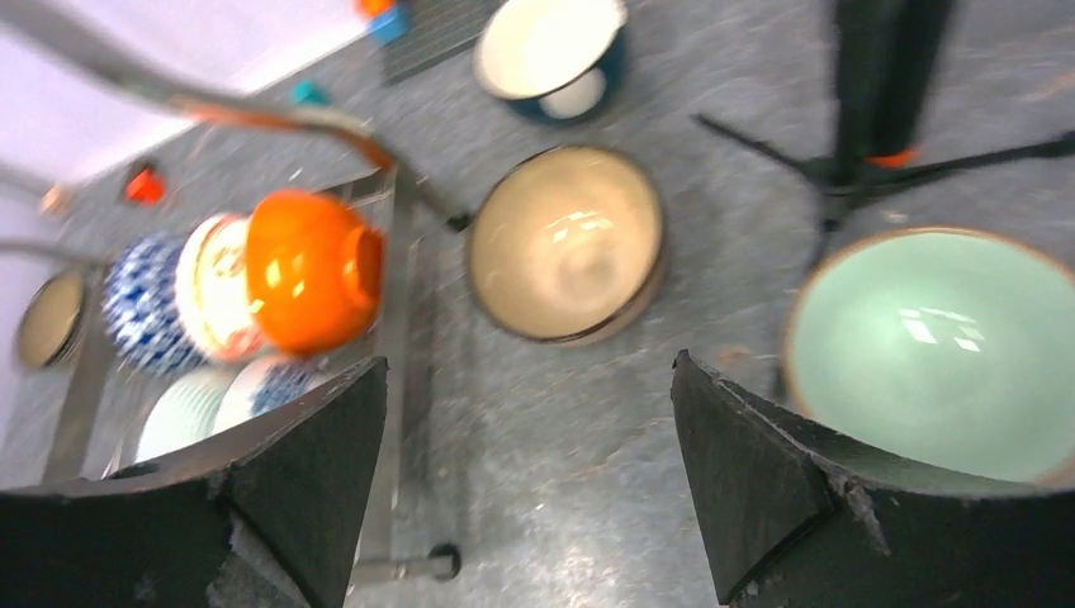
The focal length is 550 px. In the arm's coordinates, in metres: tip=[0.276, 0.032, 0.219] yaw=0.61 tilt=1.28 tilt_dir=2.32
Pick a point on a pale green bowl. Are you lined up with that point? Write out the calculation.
Pale green bowl: at (931, 336)
Spot straight below the gripper: (682, 447)
Offset right in the image ≈ 0.132 m
Offset up in the image ≈ 0.043 m
Image right, in the arm's axes = (cos(yaw), sin(yaw)) = (cos(0.61), sin(0.61)) = (0.820, 0.573)
Image up, in the arm's axes = (-sin(yaw), cos(yaw)) = (-0.573, 0.820)
Move = offset right × image right + offset up × image up = 0.132 × (0.820, 0.573) + 0.043 × (-0.573, 0.820) = (0.084, 0.111) m
Goal = tip + move = (0.276, 0.032) + (0.084, 0.111) = (0.360, 0.143) m
Distance to move = √(0.084² + 0.111²) = 0.139 m
Lined up (within 0.02 m)? 0.139 ≥ 0.02, so no
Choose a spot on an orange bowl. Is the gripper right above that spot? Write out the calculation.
Orange bowl: at (315, 250)
Spot straight below the gripper: (682, 447)
Offset right in the image ≈ -0.186 m
Offset up in the image ≈ 0.114 m
Image right, in the arm's axes = (cos(yaw), sin(yaw)) = (cos(0.61), sin(0.61)) = (0.820, 0.573)
Image up, in the arm's axes = (-sin(yaw), cos(yaw)) = (-0.573, 0.820)
Move = offset right × image right + offset up × image up = -0.186 × (0.820, 0.573) + 0.114 × (-0.573, 0.820) = (-0.218, -0.013) m
Goal = tip + move = (0.276, 0.032) + (-0.218, -0.013) = (0.058, 0.019) m
Distance to move = √((-0.218)² + (-0.013)²) = 0.218 m
Lined up (within 0.02 m)? 0.218 ≥ 0.02, so no
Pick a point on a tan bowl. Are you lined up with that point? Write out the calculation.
Tan bowl: at (566, 265)
Spot straight below the gripper: (682, 447)
Offset right in the image ≈ -0.066 m
Offset up in the image ≈ 0.128 m
Image right, in the arm's axes = (cos(yaw), sin(yaw)) = (cos(0.61), sin(0.61)) = (0.820, 0.573)
Image up, in the arm's axes = (-sin(yaw), cos(yaw)) = (-0.573, 0.820)
Move = offset right × image right + offset up × image up = -0.066 × (0.820, 0.573) + 0.128 × (-0.573, 0.820) = (-0.127, 0.067) m
Goal = tip + move = (0.276, 0.032) + (-0.127, 0.067) = (0.149, 0.099) m
Distance to move = √((-0.127)² + 0.067²) = 0.144 m
Lined up (within 0.02 m)? 0.144 ≥ 0.02, so no
